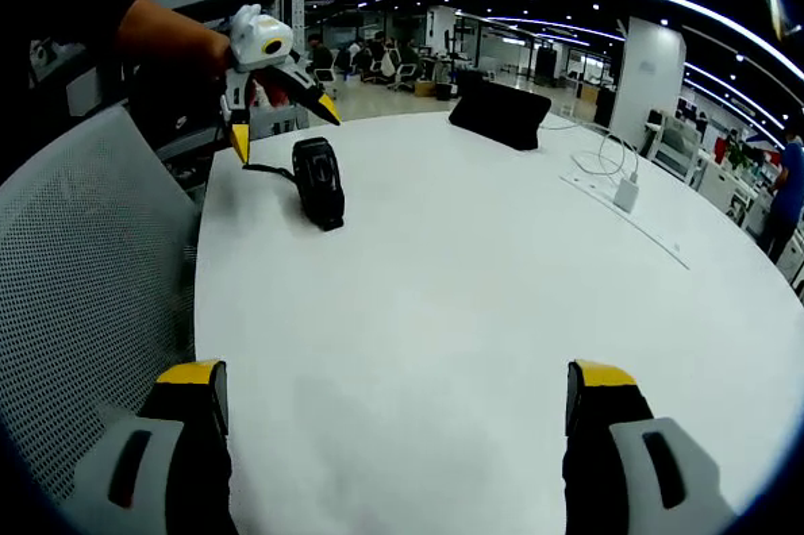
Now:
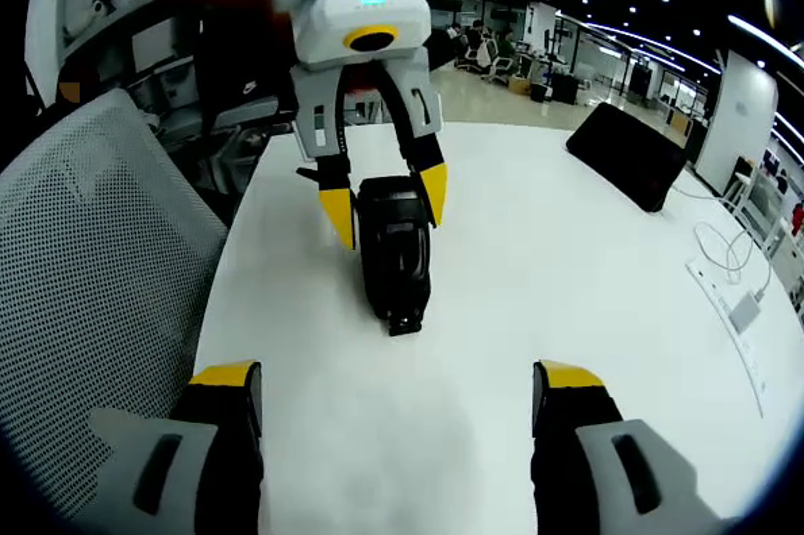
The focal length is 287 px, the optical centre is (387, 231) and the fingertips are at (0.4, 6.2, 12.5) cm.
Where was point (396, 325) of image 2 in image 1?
[326, 224]
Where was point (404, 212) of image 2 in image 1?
[320, 149]
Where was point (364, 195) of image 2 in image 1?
[296, 148]
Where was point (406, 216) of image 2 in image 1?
[321, 151]
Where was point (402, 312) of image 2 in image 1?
[329, 213]
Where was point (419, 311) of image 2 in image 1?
[340, 211]
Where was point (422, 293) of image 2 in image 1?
[338, 199]
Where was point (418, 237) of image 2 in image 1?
[330, 162]
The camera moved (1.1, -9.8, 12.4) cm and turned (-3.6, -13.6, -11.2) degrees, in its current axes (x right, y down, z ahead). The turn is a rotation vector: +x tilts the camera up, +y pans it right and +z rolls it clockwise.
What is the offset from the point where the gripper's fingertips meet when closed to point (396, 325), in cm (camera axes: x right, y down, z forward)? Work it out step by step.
Same point in image 1: (326, 224)
Lens distortion: small
Corrected for the turn = (326, 224) rotated by (3.6, 13.6, 11.2) degrees = (399, 201)
Parallax in y = 201 - 325 = -124 px
Pixels from centre = 201 - 231 = -30 px
Depth = (focal length * move down - pixels from centre * move ahead) / parallax = (287 * (-9.8) - (-30) * 12.4) / (-124) = (-2812.6 - (-372)) / (-124) = -2440.6 / (-124) = 19.7 cm
Right of the camera ~ 0.6 cm
Down from the camera ~ 6.7 cm
Offset = (right, down, depth) - fingertips = (0.6, 6.7, 19.7) - (0.4, 6.2, 12.5) = (0.2, 0.5, 7.2) cm
Would the fingertips close on that exact spot? no
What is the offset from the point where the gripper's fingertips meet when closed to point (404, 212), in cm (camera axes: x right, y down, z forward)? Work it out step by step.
Same point in image 1: (320, 149)
Lens distortion: too large to triangulate
Depth ~ 17.6 cm
Right of the camera = (x - centre x) * depth / focal length = (404 - 387) * 17.6 / 287 = 1.0 cm
Down from the camera = (y - centre y) * depth / focal length = (212 - 231) * 17.6 / 287 = -1.2 cm
Offset = (right, down, depth) - fingertips = (1.0, -1.2, 17.6) - (0.4, 6.2, 12.5) = (0.6, -7.4, 5.1) cm
Would the fingertips close on that exact spot? no
